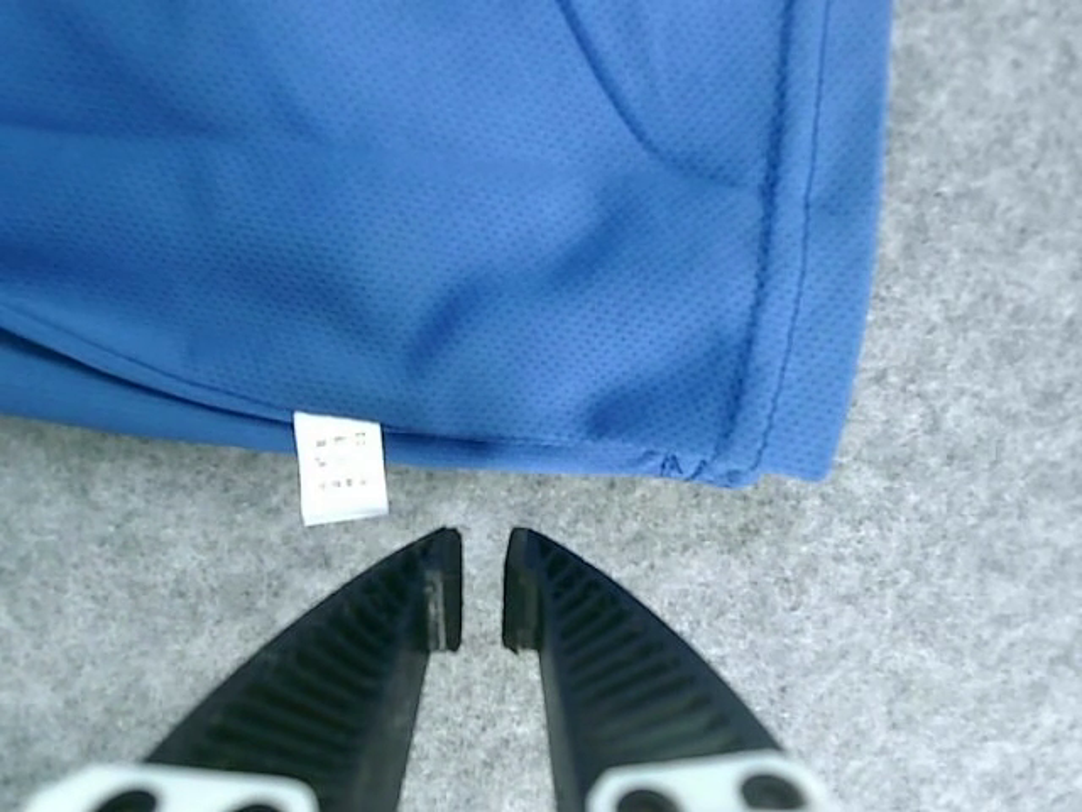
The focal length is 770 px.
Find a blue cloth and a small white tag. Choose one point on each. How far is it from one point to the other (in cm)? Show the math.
Blue cloth: at (550, 235), depth ≈ 13.1 cm
Small white tag: at (340, 449), depth ≈ 13.2 cm
Offset in the image plane ≈ 5.1 cm
Depth offset = 13.2 − 13.1 = 0.1 cm
Total distance = √(offset in the image plane² + depth offset²) = √(5.1² + 0.1²) = 5.1 cm
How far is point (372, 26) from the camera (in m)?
0.126
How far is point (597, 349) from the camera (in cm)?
13.1
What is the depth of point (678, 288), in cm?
13.0
